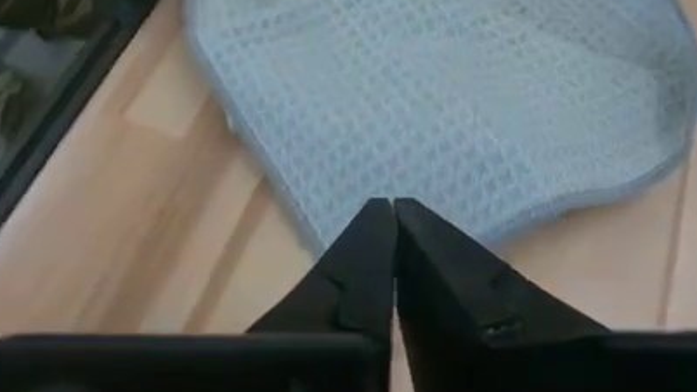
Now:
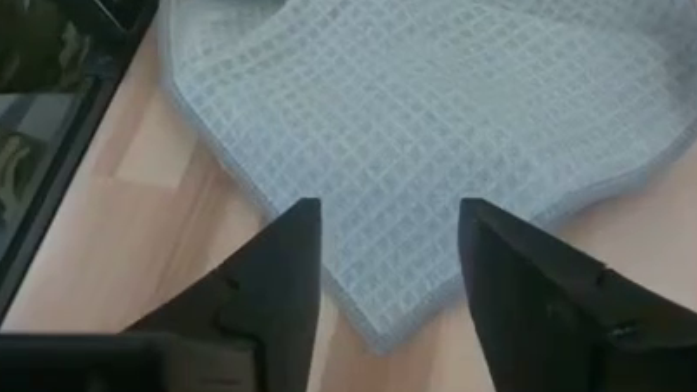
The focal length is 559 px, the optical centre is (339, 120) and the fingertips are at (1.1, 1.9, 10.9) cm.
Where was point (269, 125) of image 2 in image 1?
[283, 91]
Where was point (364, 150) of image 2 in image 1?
[372, 128]
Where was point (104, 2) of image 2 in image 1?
out of view
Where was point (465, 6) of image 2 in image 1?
[482, 11]
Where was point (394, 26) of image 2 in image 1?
[414, 18]
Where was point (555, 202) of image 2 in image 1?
[542, 202]
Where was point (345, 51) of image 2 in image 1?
[365, 33]
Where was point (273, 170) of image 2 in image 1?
[281, 134]
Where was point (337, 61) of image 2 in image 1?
[355, 42]
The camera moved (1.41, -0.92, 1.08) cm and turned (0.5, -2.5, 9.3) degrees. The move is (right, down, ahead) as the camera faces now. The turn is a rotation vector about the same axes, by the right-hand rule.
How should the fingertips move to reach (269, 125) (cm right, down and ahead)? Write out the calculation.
Same point in image 1: (283, 91)
Lens distortion: small
With the camera's turn undone = (283, 91) rotated by (-0.5, 2.5, -9.3) degrees = (304, 103)
Shift in x = 304 − 269 = 35 px
Pixels from centre = 304 − 339 = -35 px
Depth = (focal length × move right − pixels from centre × move ahead) / shift = (559 × 1.41 − (-35) × 1.08) / 35 = (788.19 − (-37.8)) / 35 = 825.99 / 35 = 23.6 cm
Right of the camera = (x − centre x) × depth / focal length = (269 − 339) × 23.6 / 559 = -3.0 cm
Down from the camera = (y − centre y) × depth / focal length = (125 − 120) × 23.6 / 559 = 0.2 cm
From the fingertips = (right, down, depth) − fingertips = (-3.0, 0.2, 23.6) − (1.1, 1.9, 10.9) = (-4.1, -1.7, 12.7) cm
Between the fingers? no
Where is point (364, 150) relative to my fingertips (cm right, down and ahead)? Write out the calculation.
Same point in image 1: (372, 128)
Lens distortion: small
With the camera's turn undone = (372, 128) rotated by (-0.5, 2.5, -9.3) degrees = (398, 125)
Shift in x = 398 − 364 = 34 px
Pixels from centre = 398 − 339 = 59 px
Depth = (focal length × move right − pixels from centre × move ahead) / shift = (559 × 1.41 − 59 × 1.08) / 34 = (788.19 − 63.72) / 34 = 724.47 / 34 = 21.3 cm
Right of the camera = (x − centre x) × depth / focal length = (364 − 339) × 21.3 / 559 = 1.0 cm
Down from the camera = (y − centre y) × depth / focal length = (150 − 120) × 21.3 / 559 = 1.1 cm
From the fingertips = (right, down, depth) − fingertips = (1.0, 1.1, 21.3) − (1.1, 1.9, 10.9) = (-0.1, -0.8, 10.4) cm
Between the fingers? no
